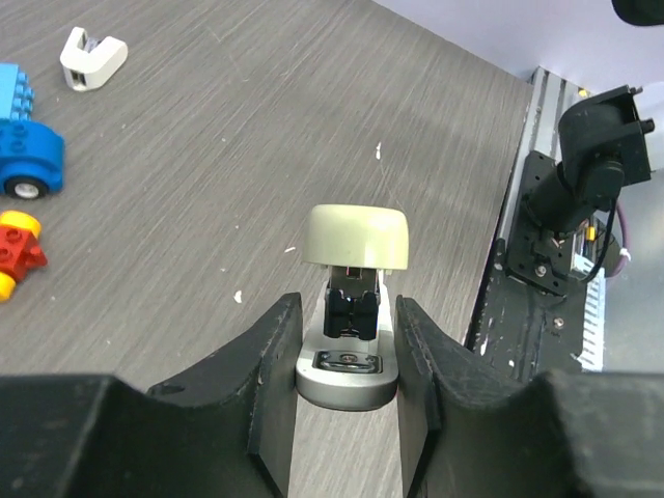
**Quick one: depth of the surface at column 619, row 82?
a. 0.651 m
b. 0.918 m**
a

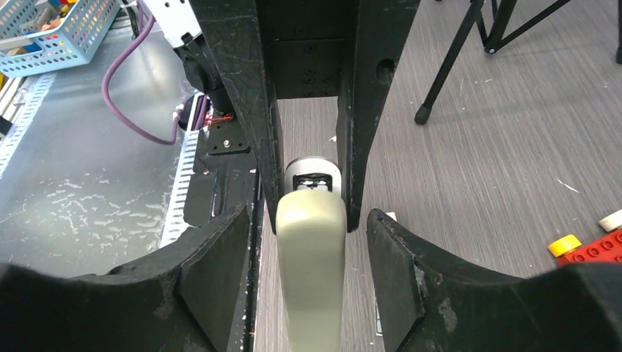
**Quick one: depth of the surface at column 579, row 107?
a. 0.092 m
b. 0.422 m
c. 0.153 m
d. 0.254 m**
b

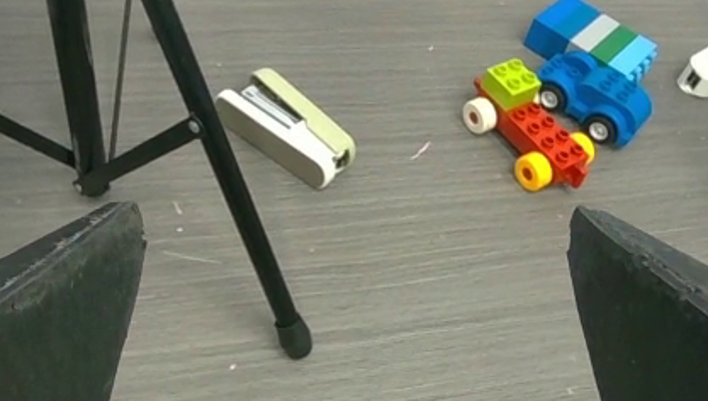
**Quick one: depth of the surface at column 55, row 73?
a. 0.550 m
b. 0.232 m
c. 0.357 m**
a

